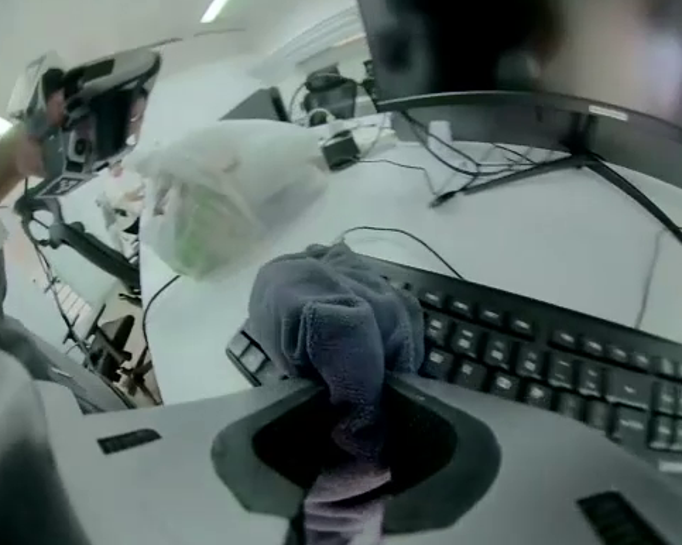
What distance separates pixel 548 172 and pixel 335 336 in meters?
0.356

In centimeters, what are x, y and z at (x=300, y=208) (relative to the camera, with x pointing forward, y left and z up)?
(34.7, 7.0, 10.7)

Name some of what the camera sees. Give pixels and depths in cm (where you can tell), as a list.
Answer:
- monitor [575, 16]
- keyboard [575, 369]
- cloth [336, 318]: 8.9 cm

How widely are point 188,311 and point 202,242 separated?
9.4 centimetres

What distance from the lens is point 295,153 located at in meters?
0.311

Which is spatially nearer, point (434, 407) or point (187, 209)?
point (434, 407)

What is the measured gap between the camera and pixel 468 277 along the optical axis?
16.1 cm

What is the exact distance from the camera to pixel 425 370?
4.55 inches

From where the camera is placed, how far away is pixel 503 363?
9.3 centimetres

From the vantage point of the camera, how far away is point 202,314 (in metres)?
0.243

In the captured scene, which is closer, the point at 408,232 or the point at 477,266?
the point at 477,266

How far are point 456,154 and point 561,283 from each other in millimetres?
305

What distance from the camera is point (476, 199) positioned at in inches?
8.74

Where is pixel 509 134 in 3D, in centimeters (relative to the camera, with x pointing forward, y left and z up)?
(26.7, -29.1, 24.4)

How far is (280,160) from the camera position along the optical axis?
11.49 inches

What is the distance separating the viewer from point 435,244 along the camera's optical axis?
7.80 inches

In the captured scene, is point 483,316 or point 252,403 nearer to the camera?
point 252,403

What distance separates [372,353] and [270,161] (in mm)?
297
